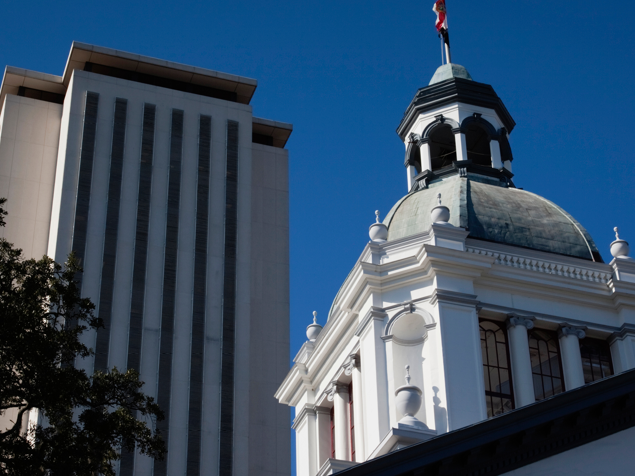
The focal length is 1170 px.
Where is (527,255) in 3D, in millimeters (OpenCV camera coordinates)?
(5816, 471, 32409)

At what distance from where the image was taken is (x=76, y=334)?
16768 mm

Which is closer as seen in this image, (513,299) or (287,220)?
(513,299)

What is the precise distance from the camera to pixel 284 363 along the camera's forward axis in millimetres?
57292

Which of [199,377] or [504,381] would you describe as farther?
[199,377]

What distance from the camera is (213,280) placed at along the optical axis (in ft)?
190

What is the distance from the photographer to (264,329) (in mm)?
58247

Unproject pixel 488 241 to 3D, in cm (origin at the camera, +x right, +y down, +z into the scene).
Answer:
(477, 11, 3267)

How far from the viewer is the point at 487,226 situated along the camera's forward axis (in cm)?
3371

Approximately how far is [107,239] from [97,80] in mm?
10505

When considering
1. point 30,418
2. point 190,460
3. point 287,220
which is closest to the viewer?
point 30,418

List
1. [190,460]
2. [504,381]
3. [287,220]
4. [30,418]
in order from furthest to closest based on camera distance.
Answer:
[287,220], [190,460], [30,418], [504,381]

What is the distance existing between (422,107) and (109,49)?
2946cm

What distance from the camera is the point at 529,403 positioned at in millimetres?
25350

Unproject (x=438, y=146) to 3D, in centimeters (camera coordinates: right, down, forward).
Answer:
(408, -310, 3939)

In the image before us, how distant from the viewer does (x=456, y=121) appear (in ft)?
127

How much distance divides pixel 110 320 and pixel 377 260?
25.0 meters

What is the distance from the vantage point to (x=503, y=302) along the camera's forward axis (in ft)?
103

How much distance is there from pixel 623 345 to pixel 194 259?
30.1m

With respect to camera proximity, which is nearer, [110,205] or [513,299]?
[513,299]

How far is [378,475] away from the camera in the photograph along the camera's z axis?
1943 centimetres

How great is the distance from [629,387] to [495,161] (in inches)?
668

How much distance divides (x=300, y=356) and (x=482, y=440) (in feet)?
51.0
